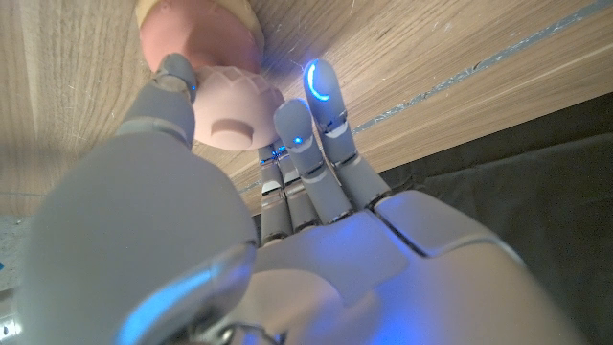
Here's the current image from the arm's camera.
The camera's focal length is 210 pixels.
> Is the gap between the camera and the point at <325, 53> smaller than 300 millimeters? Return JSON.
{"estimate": true}
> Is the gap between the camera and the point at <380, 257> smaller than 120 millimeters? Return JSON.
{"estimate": true}
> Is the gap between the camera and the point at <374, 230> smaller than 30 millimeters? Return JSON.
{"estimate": false}
